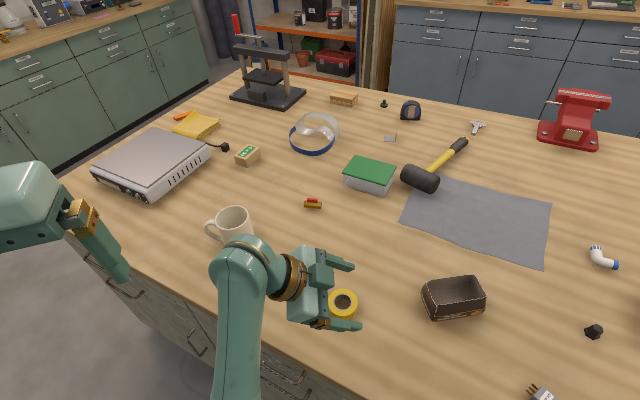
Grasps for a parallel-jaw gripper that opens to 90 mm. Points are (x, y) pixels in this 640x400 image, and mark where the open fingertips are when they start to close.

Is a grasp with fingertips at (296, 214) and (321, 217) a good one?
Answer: No

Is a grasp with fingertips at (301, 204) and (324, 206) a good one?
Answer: Yes

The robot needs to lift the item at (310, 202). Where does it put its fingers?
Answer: [[298, 204], [327, 206]]

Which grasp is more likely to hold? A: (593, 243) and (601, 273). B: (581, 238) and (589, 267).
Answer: A

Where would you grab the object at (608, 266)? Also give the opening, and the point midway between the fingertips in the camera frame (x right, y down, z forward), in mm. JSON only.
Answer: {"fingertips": [[583, 255], [622, 266]], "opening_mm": 73, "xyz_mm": [633, 137, 735]}

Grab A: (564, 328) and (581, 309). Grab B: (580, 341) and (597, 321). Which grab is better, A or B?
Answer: B

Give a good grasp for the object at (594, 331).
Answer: [[574, 329], [611, 341]]

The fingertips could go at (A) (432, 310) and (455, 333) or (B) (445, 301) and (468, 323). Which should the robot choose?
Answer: B

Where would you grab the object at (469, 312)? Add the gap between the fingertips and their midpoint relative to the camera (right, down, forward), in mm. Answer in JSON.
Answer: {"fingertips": [[447, 298], [478, 323]], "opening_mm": 69, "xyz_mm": [283, 220, 651]}

